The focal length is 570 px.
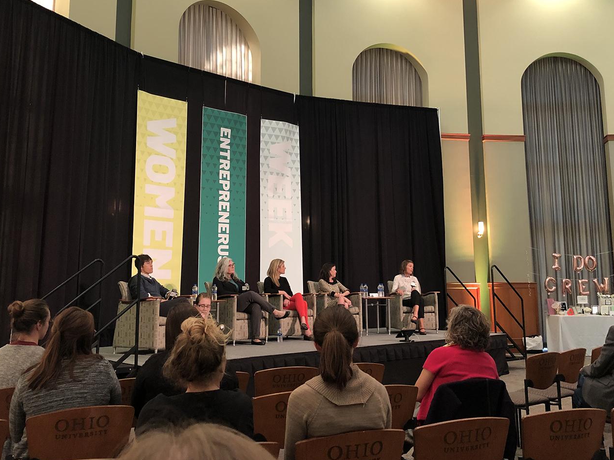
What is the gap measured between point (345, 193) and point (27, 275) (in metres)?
4.80

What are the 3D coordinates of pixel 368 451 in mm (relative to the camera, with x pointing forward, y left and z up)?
(1873, -204, -733)

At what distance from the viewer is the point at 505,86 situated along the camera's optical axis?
395 inches

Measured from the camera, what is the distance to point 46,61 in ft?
19.6

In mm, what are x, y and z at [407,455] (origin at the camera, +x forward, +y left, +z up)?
(3778, -672, -1510)

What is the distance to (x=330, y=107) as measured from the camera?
29.5 feet

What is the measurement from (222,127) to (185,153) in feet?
2.42

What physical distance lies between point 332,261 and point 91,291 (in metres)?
3.65

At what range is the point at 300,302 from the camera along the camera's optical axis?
6.72 m

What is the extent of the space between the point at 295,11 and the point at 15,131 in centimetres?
510

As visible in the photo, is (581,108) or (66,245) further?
(581,108)

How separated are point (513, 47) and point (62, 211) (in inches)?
316

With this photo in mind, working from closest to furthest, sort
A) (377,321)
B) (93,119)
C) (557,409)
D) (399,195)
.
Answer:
(557,409)
(93,119)
(377,321)
(399,195)

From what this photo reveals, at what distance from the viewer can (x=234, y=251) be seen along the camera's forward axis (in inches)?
308

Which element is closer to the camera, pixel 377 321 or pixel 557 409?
pixel 557 409

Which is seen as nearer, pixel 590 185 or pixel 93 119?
pixel 93 119

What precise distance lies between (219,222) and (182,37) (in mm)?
2663

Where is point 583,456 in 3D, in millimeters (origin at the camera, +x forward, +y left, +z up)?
(2200, -1079, -886)

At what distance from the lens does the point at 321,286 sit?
7.36 meters

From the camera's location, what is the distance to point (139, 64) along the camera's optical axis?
7109mm

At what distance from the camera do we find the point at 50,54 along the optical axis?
5995 millimetres

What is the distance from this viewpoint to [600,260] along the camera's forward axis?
972 cm

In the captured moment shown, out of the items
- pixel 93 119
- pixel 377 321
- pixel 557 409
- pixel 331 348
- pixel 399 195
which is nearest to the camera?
pixel 331 348
